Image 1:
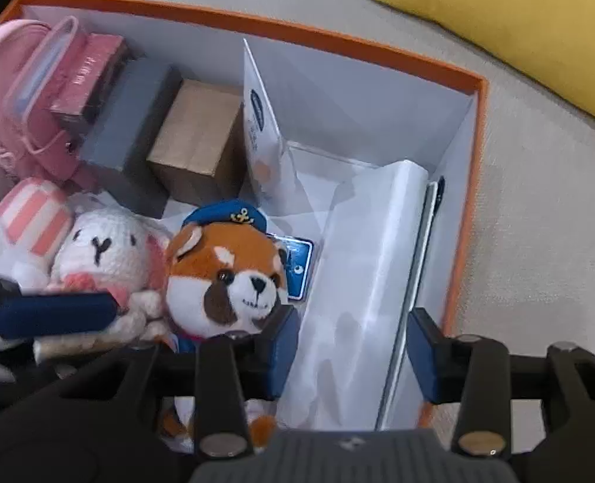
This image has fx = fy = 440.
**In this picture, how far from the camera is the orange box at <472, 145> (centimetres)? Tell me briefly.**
About 17.5 cm.

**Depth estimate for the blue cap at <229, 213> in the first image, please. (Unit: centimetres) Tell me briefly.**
I'd say 23.2 cm.

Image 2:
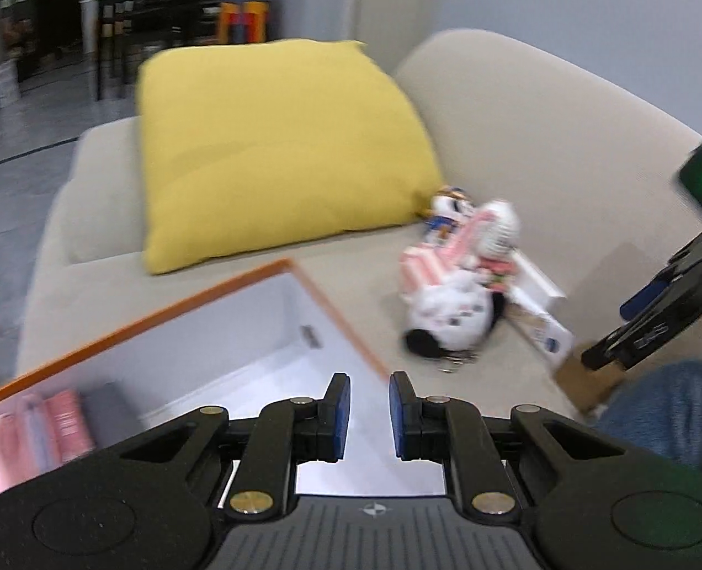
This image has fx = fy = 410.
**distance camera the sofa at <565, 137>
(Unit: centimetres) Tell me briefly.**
It's roughly 43.6 cm from the lens.

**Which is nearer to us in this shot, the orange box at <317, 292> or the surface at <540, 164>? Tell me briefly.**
I'd say the orange box at <317, 292>.

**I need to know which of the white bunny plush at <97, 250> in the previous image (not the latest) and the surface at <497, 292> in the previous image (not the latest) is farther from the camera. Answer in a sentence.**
The surface at <497, 292> in the previous image (not the latest) is further.

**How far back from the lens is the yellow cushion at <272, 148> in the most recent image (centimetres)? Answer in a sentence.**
The yellow cushion at <272, 148> in the most recent image sits about 47.1 cm away.

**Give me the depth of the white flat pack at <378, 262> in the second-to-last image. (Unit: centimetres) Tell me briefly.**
I'd say 22.5 cm.

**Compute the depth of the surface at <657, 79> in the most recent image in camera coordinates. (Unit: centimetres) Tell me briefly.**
It's 46.1 cm away.

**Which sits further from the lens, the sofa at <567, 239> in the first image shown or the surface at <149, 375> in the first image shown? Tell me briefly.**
Farther: the sofa at <567, 239> in the first image shown

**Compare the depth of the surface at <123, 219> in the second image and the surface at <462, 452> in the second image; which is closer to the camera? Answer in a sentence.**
The surface at <462, 452> in the second image is the nearer one.

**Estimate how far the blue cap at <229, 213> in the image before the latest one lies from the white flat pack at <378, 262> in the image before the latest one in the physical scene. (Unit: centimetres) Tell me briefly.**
approx 8.3 cm

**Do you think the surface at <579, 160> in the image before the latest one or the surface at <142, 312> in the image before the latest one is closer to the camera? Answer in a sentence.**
The surface at <142, 312> in the image before the latest one is closer to the camera.

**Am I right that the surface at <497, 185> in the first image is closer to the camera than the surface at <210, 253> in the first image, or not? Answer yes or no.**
no

